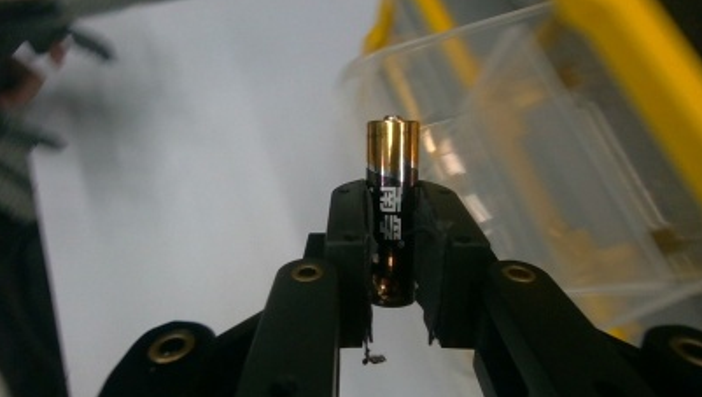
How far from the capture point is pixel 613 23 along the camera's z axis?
5.20 inches

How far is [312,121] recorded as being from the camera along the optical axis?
45.8 cm

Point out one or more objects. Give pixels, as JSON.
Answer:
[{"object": "probably open drawer", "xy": [543, 186]}]

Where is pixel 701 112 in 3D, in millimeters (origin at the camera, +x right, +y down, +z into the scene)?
(109, -27, 117)

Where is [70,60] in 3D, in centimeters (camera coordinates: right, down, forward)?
(-33.9, -16.8, 45.6)

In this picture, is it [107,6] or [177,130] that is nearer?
[177,130]

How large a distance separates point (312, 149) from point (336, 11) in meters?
0.20

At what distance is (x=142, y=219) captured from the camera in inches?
16.11

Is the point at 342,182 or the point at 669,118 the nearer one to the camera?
the point at 669,118

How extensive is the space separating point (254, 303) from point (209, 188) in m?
0.14

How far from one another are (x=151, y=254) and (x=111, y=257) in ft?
0.13

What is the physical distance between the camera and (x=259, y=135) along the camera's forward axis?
1.467ft

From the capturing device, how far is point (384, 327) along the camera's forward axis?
397 mm

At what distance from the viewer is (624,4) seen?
12.9cm

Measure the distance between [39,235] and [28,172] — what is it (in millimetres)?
77

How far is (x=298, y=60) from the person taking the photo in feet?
1.58

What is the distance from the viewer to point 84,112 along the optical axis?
0.44 m
